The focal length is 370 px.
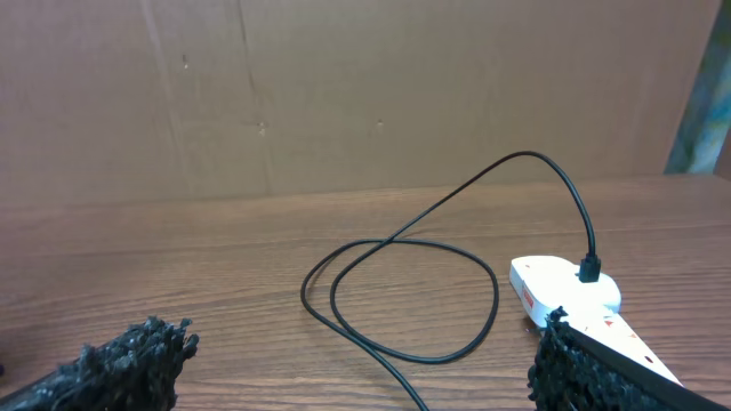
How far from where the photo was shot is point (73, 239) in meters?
0.551

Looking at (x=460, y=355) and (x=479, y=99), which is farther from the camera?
(x=479, y=99)

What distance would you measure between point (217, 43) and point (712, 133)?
790mm

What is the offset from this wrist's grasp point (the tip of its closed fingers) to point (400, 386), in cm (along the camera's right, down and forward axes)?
(3.0, 10.8, 19.4)

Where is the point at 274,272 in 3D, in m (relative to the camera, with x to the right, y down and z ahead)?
(-0.104, 0.081, 0.439)

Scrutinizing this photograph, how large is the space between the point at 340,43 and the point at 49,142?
0.515 metres

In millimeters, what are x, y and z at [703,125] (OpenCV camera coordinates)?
(543, -126, 586)

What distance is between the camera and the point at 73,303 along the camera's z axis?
411mm

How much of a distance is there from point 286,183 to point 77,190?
1.233 ft

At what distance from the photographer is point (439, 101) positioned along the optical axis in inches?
22.77

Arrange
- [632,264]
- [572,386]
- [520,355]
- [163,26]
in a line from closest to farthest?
[572,386]
[520,355]
[632,264]
[163,26]

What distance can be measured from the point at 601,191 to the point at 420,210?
286 mm

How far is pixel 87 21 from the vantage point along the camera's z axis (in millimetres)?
538

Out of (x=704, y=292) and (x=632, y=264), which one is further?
(x=632, y=264)

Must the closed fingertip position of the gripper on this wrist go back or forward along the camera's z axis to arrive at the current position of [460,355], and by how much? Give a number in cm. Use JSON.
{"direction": "forward", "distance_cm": 21.5}

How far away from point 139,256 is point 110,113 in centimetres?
26.4

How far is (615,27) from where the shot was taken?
0.530 metres

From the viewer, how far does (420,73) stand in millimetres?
562

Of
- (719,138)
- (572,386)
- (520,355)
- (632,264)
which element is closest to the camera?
(572,386)

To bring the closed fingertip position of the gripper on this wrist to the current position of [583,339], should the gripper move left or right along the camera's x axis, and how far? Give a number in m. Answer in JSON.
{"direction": "right", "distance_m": 0.048}

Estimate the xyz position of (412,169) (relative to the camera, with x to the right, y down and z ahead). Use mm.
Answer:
(85, -58, 626)

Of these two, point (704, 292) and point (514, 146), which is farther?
point (514, 146)

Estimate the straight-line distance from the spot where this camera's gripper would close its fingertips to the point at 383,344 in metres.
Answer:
0.252

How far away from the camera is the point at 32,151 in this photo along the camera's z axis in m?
0.623

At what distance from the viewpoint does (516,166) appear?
617mm

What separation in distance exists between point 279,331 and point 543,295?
23.5cm

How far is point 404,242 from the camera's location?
1.566ft
